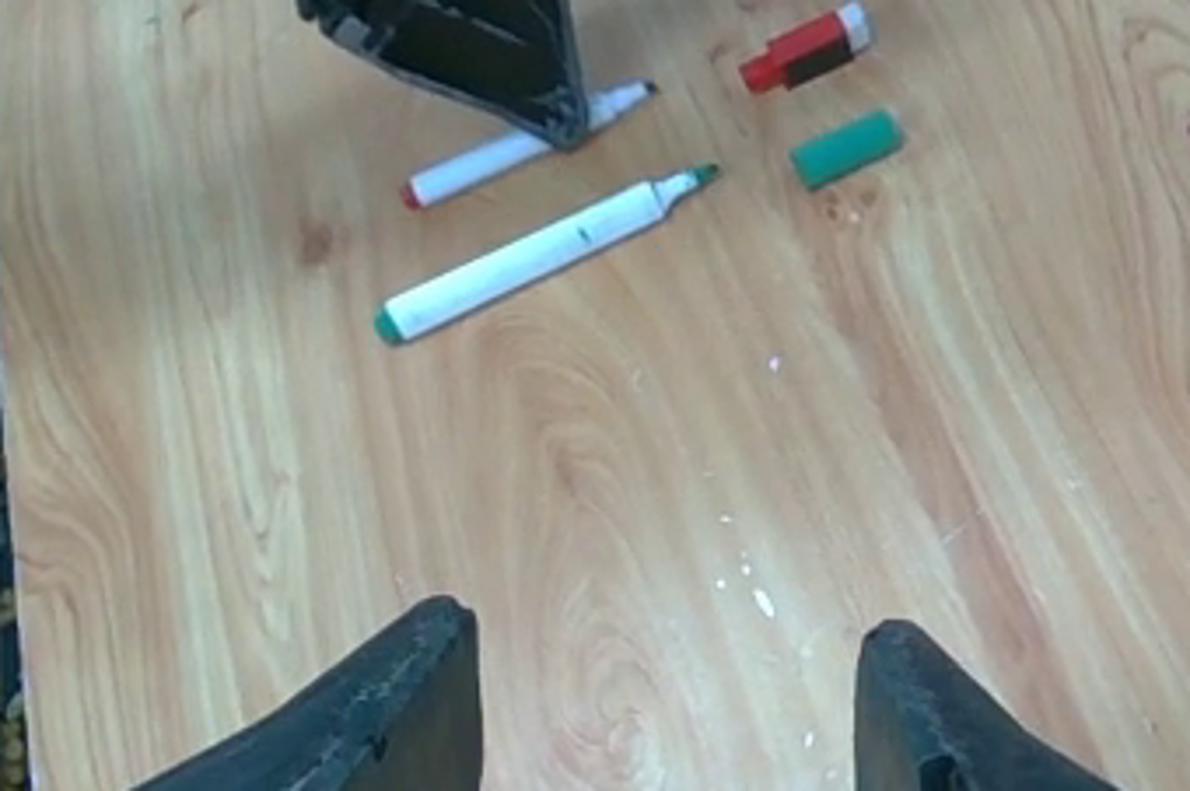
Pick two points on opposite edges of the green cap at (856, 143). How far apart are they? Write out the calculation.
True size ≈ 3.2 cm
Edge pixels: (798, 173), (898, 123)
Size in pixels = sqrt((898 - 798)^2 + (173 - 123)^2) = 112 px
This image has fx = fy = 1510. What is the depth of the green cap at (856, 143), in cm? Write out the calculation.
Distance = focal length * true size / size in pixels = 1510 * 3.2 / 112 = 43.1 cm
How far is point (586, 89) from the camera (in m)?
0.479
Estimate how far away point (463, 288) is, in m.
0.447
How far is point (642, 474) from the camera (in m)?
0.413
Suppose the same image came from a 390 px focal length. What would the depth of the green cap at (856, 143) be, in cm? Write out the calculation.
Distance = focal length * true size / size in pixels = 390 * 3.2 / 112 = 11.1 cm
